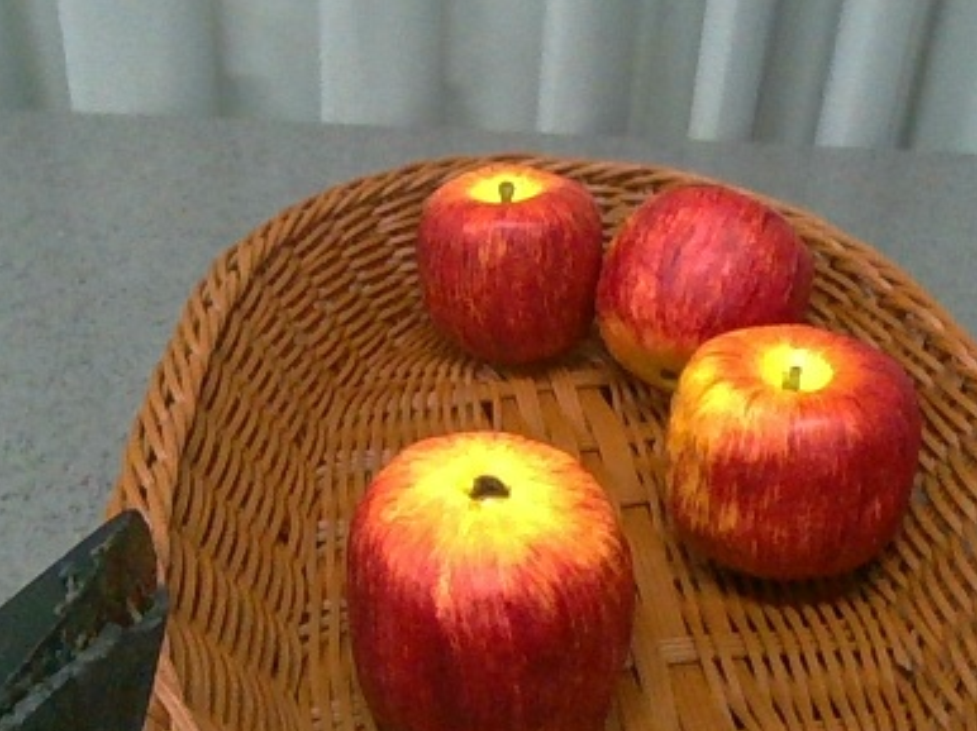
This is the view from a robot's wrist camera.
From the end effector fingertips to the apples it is 114 millimeters.
